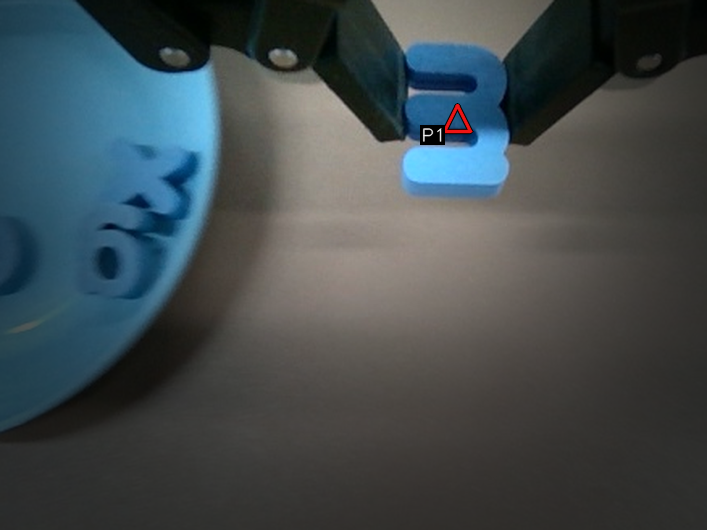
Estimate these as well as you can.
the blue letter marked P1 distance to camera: 14.4 centimetres
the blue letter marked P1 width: 2.3 centimetres
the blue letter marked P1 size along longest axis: 3.6 centimetres
